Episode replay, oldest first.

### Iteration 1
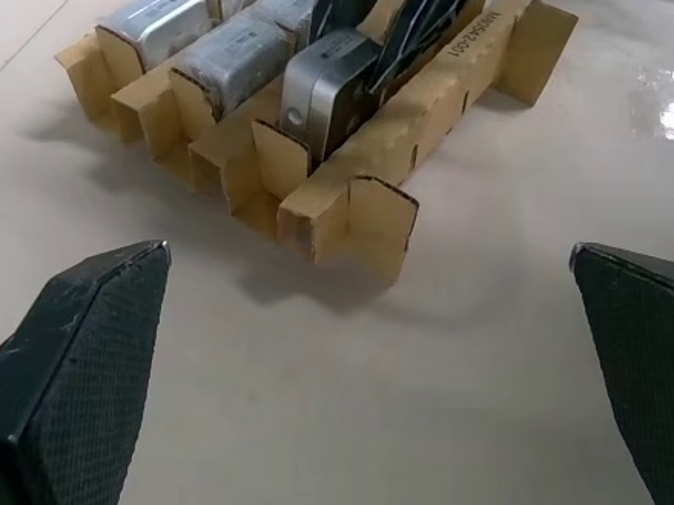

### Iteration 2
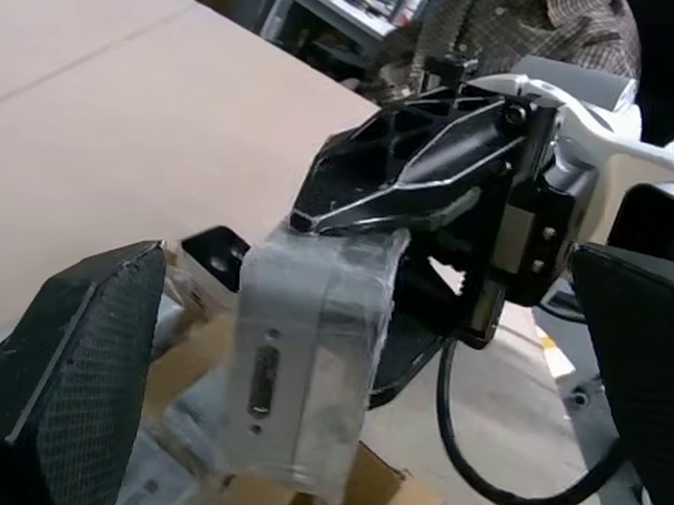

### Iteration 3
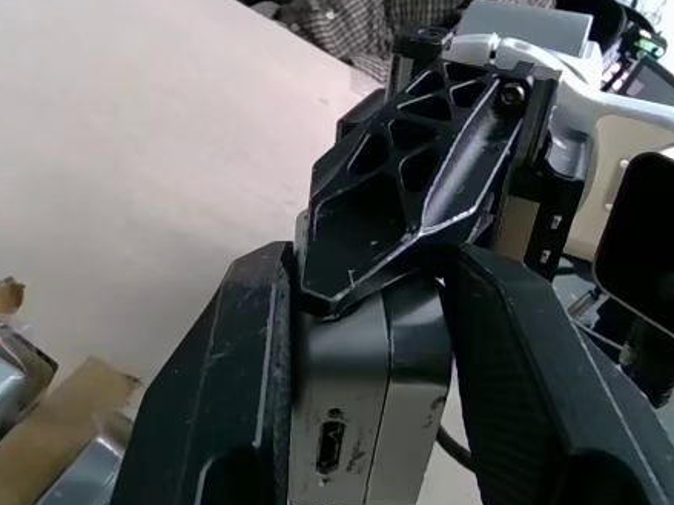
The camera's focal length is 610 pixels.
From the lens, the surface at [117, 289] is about 24.8 centimetres away.
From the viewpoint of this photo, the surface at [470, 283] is 8.4 centimetres away.
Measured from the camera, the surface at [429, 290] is 8.9 centimetres away.
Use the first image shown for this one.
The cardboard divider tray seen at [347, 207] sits 22.0 centimetres from the camera.
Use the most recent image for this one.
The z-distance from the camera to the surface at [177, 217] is 30.9 centimetres.
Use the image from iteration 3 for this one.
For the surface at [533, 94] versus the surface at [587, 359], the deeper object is the surface at [533, 94].
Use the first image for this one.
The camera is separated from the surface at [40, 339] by 6.5 centimetres.
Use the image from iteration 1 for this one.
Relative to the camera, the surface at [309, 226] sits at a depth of 21.1 centimetres.
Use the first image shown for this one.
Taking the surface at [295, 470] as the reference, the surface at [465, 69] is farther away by 6.6 centimetres.
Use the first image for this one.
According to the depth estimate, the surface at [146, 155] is 26.3 centimetres from the camera.
